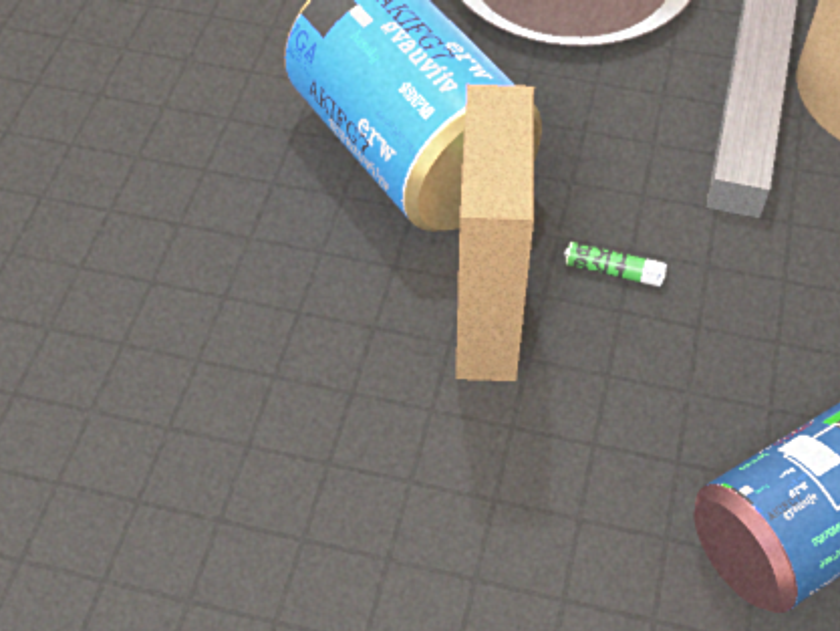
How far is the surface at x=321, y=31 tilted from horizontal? 43 deg.
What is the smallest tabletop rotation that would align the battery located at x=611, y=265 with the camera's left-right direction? 17 deg.
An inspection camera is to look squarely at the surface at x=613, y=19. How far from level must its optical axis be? 90 deg.
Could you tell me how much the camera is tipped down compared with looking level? 55 deg.
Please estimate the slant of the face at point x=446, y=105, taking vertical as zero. 75 deg.
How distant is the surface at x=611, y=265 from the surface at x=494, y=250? 0.11 m.
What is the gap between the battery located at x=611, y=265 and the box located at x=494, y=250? 0.02 m.
